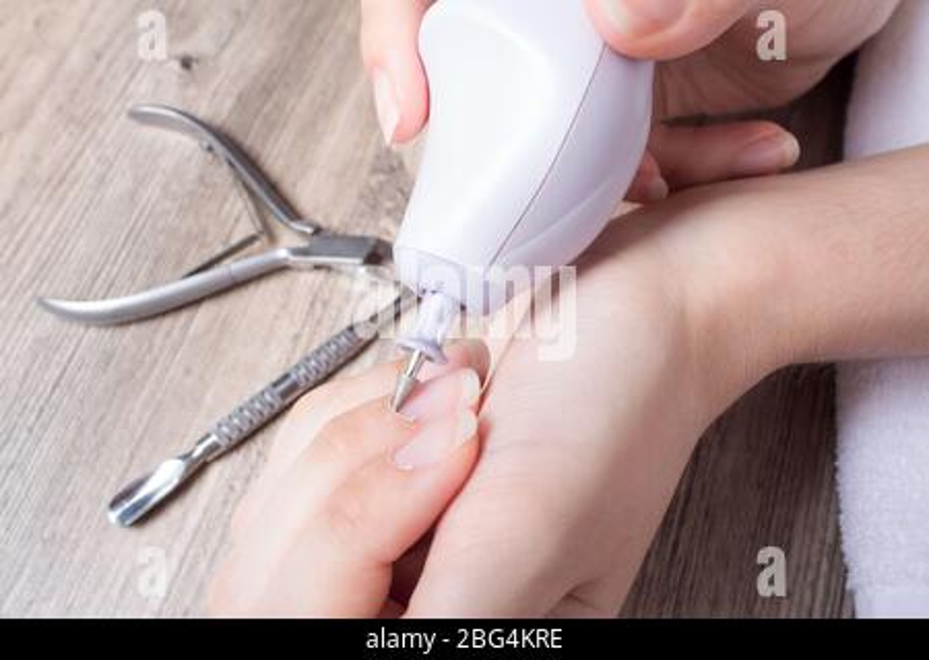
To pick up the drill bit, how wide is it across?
3 mm
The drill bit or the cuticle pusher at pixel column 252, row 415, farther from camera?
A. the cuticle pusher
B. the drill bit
A.
